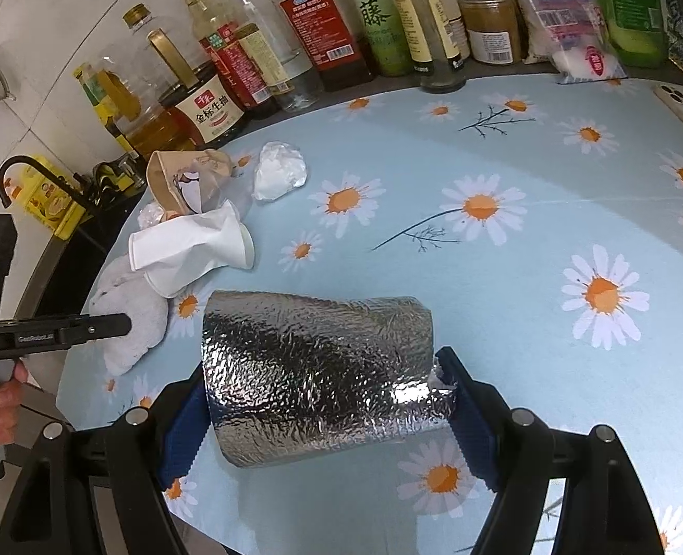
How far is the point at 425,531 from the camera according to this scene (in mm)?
112

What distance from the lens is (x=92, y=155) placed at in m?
0.586

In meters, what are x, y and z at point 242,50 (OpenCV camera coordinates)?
(-0.122, -0.287, 0.315)

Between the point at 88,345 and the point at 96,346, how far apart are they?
29 millimetres

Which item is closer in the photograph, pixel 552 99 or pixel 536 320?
pixel 536 320

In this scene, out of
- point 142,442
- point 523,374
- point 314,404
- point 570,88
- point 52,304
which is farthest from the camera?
point 52,304

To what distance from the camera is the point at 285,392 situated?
8.9 centimetres

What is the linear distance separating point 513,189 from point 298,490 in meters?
0.228

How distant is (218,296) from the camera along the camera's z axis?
0.107 meters

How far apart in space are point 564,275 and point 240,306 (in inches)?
6.51

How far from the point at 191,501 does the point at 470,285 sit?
0.739 feet

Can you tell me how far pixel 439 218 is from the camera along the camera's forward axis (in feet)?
0.662

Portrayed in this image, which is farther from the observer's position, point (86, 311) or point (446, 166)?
point (86, 311)

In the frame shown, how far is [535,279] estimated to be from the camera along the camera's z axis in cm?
15.5

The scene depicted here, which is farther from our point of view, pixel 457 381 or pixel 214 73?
pixel 214 73

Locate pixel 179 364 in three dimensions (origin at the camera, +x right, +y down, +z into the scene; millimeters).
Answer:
(-128, 70, 225)

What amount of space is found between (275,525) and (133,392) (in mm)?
181

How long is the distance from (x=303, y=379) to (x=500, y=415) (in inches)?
2.28

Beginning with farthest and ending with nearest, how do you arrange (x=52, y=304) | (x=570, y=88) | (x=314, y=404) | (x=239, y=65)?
(x=52, y=304) > (x=239, y=65) > (x=570, y=88) > (x=314, y=404)

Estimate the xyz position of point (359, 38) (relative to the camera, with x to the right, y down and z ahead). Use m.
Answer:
(0.025, -0.283, 0.303)

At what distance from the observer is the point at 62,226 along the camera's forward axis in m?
0.592

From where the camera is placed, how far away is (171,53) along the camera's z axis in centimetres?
28.4

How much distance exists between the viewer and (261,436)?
0.089 meters
